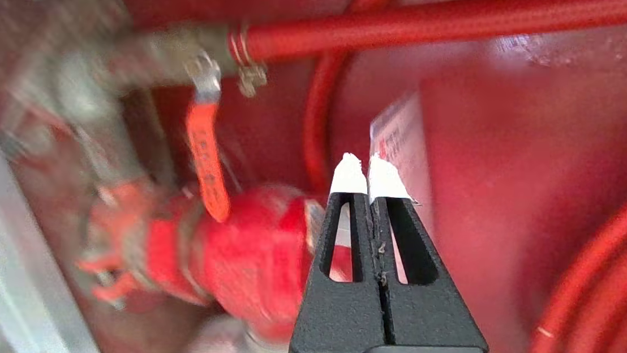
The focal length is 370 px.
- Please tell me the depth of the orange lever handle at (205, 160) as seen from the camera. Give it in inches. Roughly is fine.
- 8 in
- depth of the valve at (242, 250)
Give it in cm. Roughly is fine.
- 24 cm
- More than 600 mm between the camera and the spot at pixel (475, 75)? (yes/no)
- no
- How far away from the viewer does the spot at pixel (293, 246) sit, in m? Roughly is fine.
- 0.23 m
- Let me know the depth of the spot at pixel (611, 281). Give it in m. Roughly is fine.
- 0.23 m
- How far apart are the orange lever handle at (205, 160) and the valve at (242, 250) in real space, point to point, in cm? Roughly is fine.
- 6 cm
